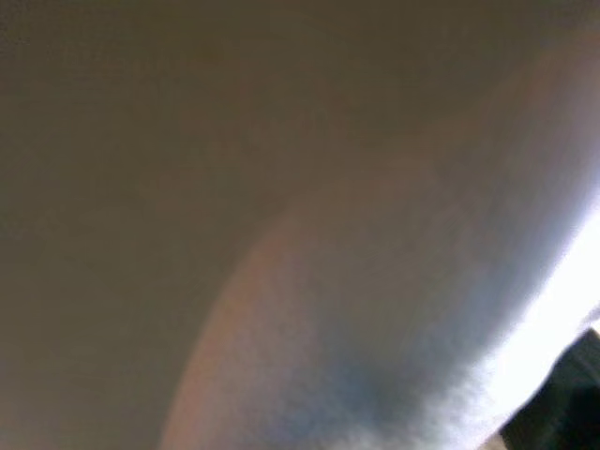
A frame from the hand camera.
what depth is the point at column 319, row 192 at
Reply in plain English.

Along the camera's viewing axis, the point at column 319, row 192 is 5.7 centimeters out.

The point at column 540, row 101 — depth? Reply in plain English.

From the lens, the point at column 540, row 101 is about 5.2 centimeters away.

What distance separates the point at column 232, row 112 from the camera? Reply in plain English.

The camera is separated from the point at column 232, row 112 by 5.3 centimeters.

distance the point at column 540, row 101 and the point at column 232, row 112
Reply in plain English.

A straight line from the point at column 540, row 101 to the point at column 232, row 112 would be 4.2 centimeters long.

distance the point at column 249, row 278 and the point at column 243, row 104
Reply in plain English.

Between the point at column 249, row 278 and the point at column 243, row 104, the distance is 3.1 centimeters.

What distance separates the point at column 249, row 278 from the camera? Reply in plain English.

The scene depth at the point at column 249, row 278 is 6.9 centimeters.

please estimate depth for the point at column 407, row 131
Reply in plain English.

From the viewpoint of this photo, the point at column 407, row 131 is 5.4 centimeters away.

